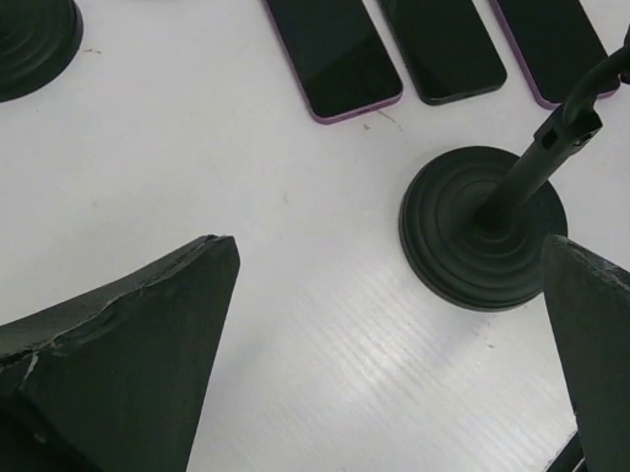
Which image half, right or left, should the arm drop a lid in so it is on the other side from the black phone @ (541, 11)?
left
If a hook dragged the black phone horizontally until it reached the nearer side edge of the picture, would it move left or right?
right
